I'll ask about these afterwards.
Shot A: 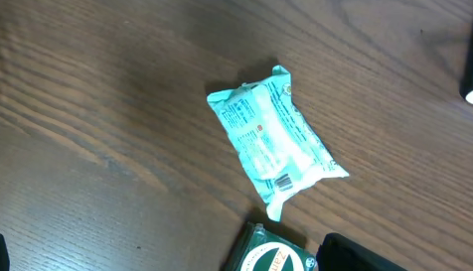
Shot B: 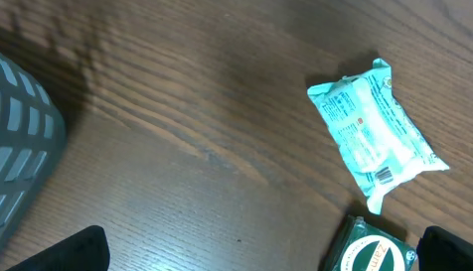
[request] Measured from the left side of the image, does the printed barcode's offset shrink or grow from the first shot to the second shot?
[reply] grow
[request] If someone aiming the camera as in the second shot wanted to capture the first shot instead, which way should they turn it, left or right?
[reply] right
